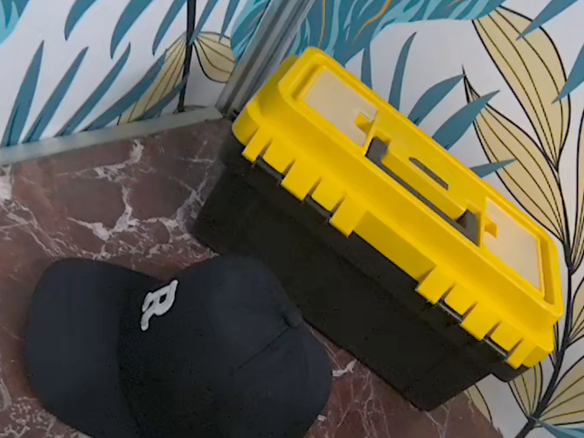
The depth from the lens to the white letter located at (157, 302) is 447 millimetres.
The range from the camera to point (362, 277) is 582 millimetres.
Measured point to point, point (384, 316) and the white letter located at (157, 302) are 253 millimetres apart.
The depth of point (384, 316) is 602 millimetres.
